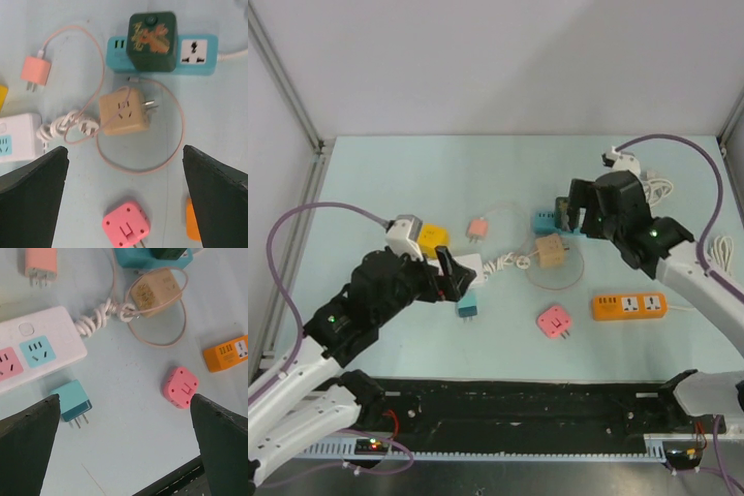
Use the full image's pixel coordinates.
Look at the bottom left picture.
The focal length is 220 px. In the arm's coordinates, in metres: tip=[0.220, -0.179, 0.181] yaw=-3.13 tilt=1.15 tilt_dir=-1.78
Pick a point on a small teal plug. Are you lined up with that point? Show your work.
Small teal plug: pixel (71, 401)
Going straight down, the gripper lands at: (72, 412)
Gap right in the picture ≈ -0.003 m
Gap up in the picture ≈ 0.014 m
Picture right, in the arm's axes = (cos(yaw), sin(yaw)) = (cos(-3.13), sin(-3.13)) = (-1.000, -0.012)
Picture up, in the arm's axes = (-sin(yaw), cos(yaw)) = (0.012, -1.000)
Move = gap right × picture right + gap up × picture up = -0.003 × (-1.000, -0.012) + 0.014 × (0.012, -1.000) = (0.003, -0.014) m
Target = tip + move = (0.220, -0.179) + (0.003, -0.014) = (0.223, -0.193) m
Length of the move = √(0.003² + (-0.014)²) = 0.014 m
Lined up (within 0.02 m)? 0.014 < 0.02, so yes
